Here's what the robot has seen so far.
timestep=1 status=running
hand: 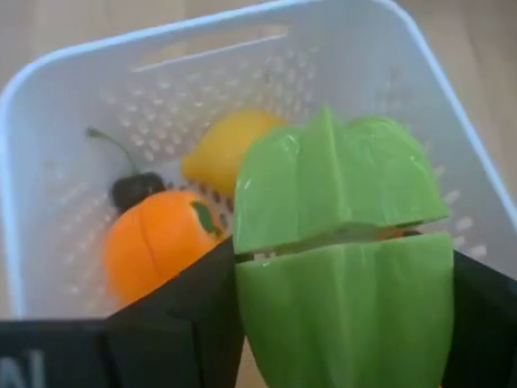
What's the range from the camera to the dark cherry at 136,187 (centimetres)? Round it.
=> The camera is 18 centimeters from the dark cherry at 136,187.
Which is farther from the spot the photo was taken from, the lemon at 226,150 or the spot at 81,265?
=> The lemon at 226,150.
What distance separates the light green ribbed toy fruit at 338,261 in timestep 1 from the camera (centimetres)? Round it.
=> The depth is 7 centimeters.
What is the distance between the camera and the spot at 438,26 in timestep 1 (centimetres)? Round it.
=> Estimated at 24 centimeters.
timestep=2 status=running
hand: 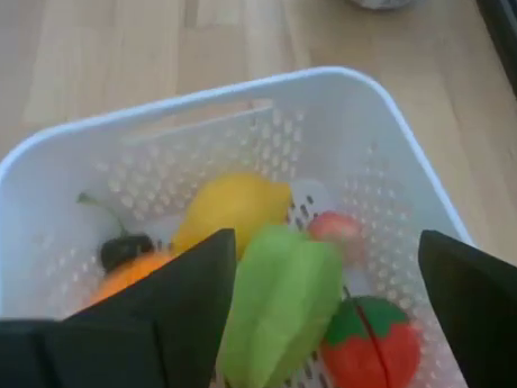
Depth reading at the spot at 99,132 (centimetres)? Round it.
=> 14 centimeters, roughly.
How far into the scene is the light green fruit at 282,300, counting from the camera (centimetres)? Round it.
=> Close to 15 centimeters.
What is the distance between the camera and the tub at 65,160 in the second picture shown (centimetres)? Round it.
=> Roughly 14 centimeters from the viewpoint.
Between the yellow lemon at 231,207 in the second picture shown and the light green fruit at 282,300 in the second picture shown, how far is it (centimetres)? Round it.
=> Roughly 5 centimeters.
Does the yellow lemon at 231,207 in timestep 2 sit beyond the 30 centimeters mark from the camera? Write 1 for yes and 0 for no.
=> 0
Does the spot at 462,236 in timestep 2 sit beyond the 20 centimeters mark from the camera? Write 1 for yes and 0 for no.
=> 0
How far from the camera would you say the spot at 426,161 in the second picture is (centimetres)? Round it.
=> That's 14 centimeters.
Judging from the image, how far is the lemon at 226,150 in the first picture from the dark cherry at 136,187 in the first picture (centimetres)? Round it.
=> Around 5 centimeters.
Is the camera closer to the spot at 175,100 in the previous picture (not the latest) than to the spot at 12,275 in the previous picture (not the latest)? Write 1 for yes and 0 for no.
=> 0
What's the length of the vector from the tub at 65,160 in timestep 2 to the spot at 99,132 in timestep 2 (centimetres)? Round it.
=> Somewhere around 2 centimeters.
